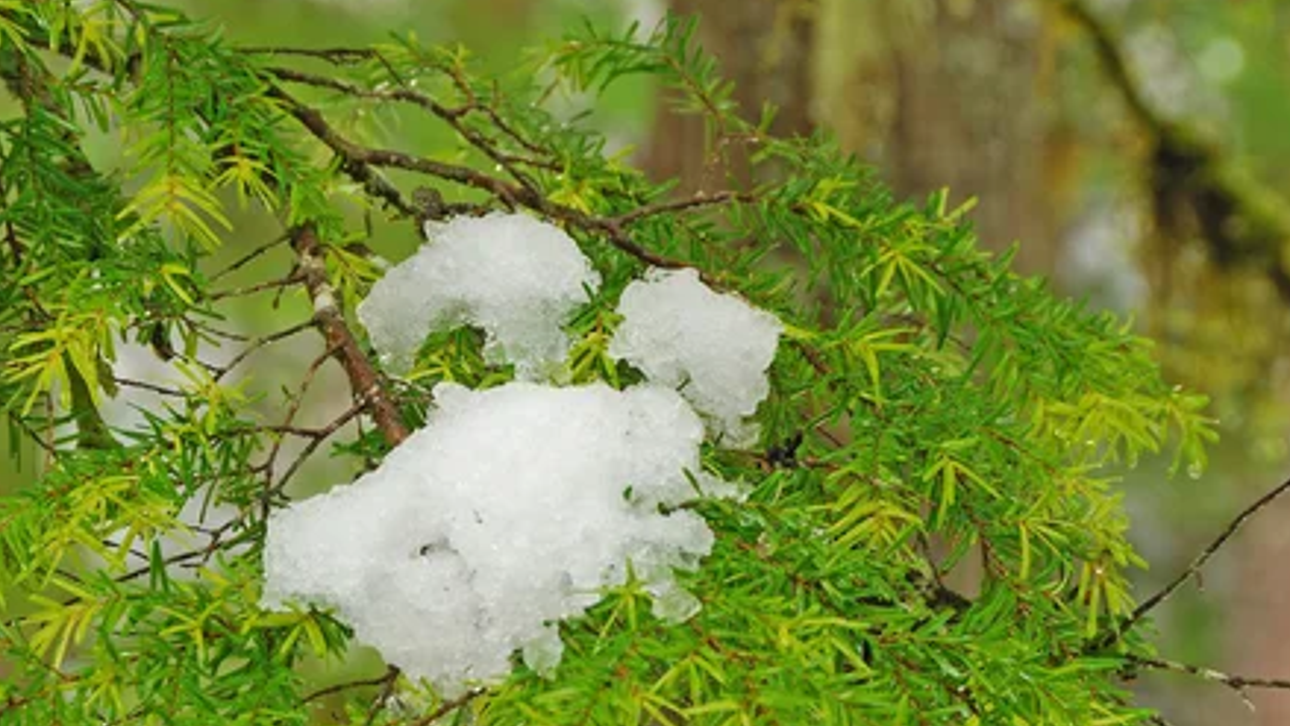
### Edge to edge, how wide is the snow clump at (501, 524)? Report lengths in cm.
11.7 cm

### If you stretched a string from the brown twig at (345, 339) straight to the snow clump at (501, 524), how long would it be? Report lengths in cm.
8.1 cm

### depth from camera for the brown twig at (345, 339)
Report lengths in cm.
67.5 cm

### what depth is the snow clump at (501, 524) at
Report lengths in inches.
24.7 in

